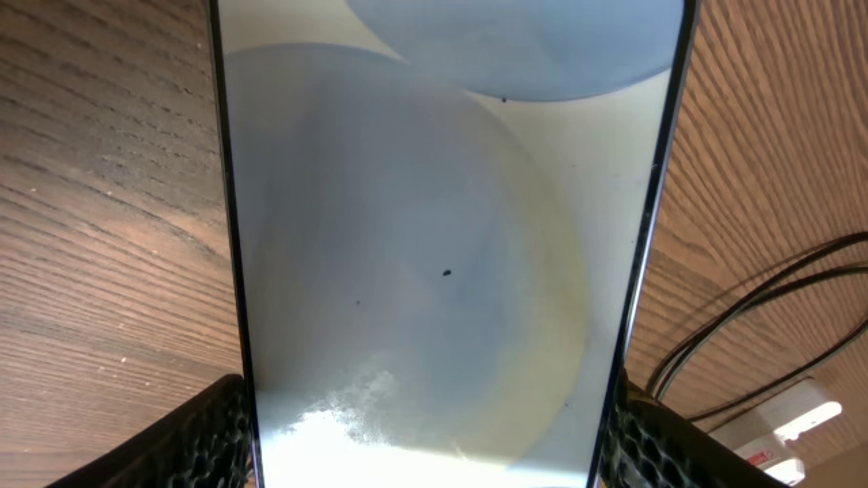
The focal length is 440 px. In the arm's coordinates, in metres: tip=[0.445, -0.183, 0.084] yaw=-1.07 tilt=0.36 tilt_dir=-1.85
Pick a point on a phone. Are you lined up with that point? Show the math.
Phone: at (448, 128)
Where the gripper would land: (431, 400)
Offset right in the image: about 0.008 m
Offset up in the image: about 0.054 m
Image right, in the arm's axes = (cos(yaw), sin(yaw)) = (cos(-1.07), sin(-1.07)) = (0.480, -0.877)
Image up, in the arm's axes = (-sin(yaw), cos(yaw)) = (0.877, 0.480)
Move = offset right * image right + offset up * image up = 0.008 * (0.480, -0.877) + 0.054 * (0.877, 0.480) = (0.051, 0.019) m
Target = tip + move = (0.445, -0.183) + (0.051, 0.019) = (0.496, -0.164) m
Length of the move = sqrt(0.051^2 + 0.019^2) = 0.054 m
Lined up (within 0.02 m)? 0.054 >= 0.02, so no
